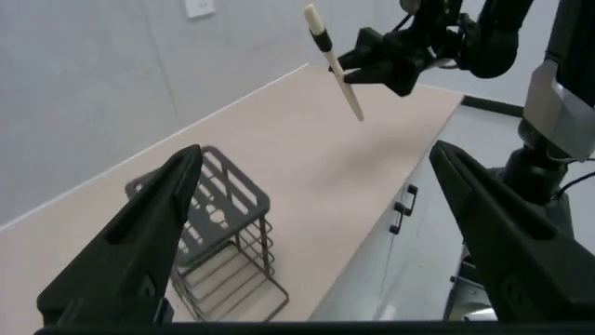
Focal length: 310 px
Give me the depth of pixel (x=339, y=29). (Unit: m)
1.192 metres
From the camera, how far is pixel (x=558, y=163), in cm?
47.7 centimetres
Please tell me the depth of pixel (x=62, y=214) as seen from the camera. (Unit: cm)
62.2 centimetres
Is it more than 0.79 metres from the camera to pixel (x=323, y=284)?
Nope
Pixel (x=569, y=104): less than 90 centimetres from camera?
Yep
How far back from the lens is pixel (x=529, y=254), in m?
0.076 metres
